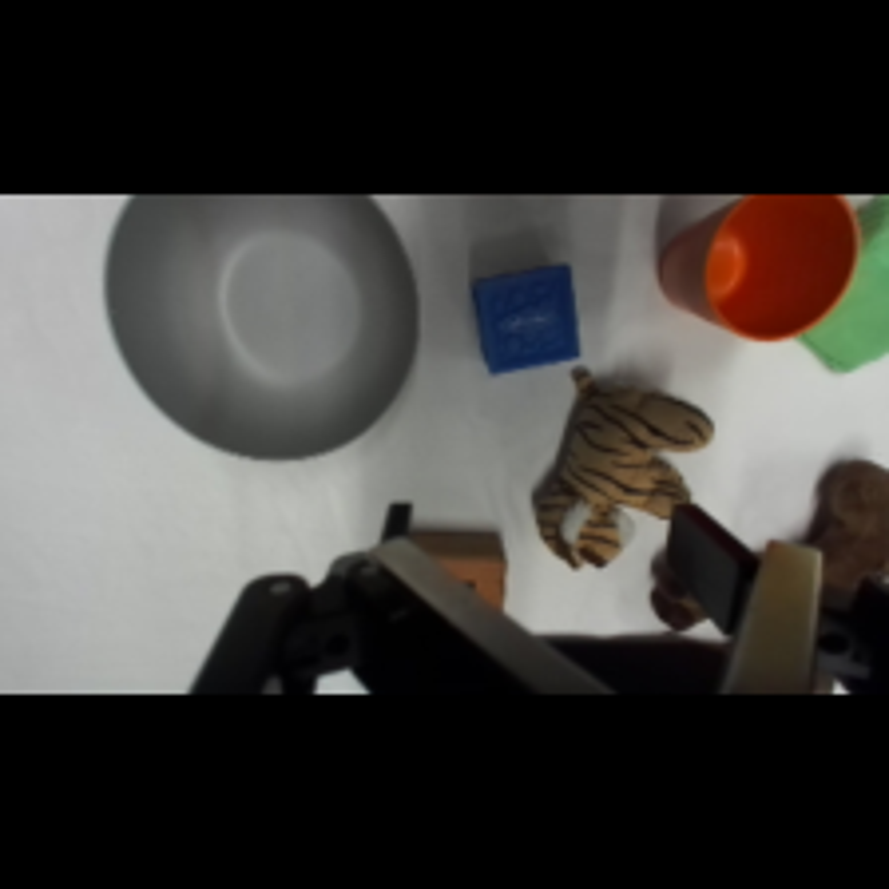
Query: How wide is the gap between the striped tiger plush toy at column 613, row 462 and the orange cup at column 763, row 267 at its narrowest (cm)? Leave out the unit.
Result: 4.6
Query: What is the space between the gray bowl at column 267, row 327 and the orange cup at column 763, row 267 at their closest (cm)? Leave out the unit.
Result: 15.7
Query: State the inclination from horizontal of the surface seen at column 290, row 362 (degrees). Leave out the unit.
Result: 2
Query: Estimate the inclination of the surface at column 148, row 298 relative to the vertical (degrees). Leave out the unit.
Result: 23
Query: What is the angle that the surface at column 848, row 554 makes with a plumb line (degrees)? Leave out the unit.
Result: 50
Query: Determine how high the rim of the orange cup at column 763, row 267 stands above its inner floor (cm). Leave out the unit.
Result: 8.0
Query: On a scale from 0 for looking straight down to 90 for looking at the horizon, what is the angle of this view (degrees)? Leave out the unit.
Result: 17
